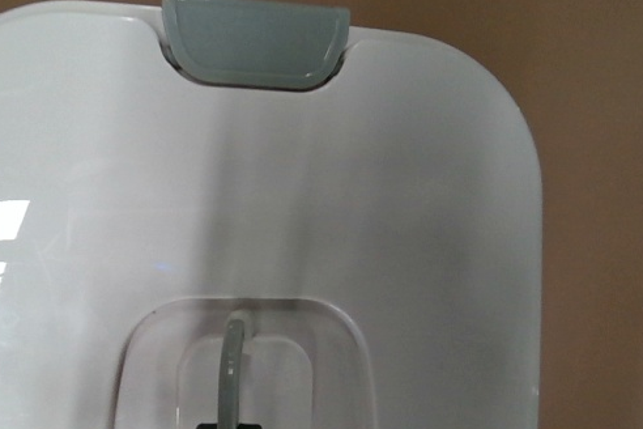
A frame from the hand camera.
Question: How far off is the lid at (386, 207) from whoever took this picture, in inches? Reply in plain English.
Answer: In camera coordinates, the lid at (386, 207) has a depth of 7.8 inches.

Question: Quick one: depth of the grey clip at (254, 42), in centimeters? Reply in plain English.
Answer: The camera sees the grey clip at (254, 42) at a depth of 17.9 centimeters.

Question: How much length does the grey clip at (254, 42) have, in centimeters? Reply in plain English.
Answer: A ruler laid along the grey clip at (254, 42) would read about 6.5 centimeters.

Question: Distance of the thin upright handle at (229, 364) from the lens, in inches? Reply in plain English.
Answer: From where the picture was taken, the thin upright handle at (229, 364) is about 6.9 inches away.

